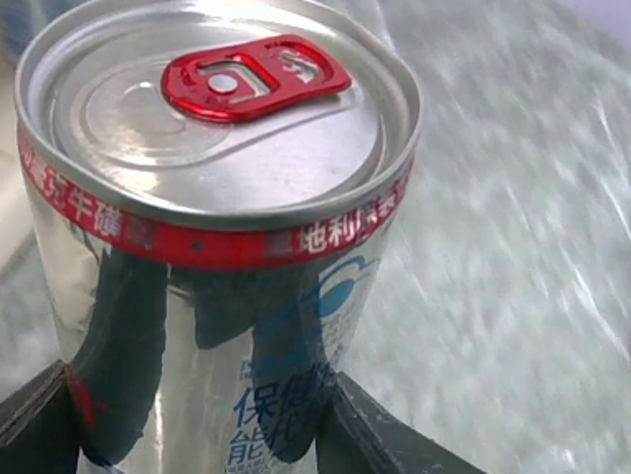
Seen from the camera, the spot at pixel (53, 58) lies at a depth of 8.2 centimeters.
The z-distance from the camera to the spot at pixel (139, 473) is 10.8 centimeters.
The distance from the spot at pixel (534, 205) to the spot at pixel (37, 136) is 34.6 centimeters.
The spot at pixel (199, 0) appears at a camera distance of 9.7 centimeters.
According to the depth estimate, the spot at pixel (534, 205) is 38.1 centimeters from the camera.
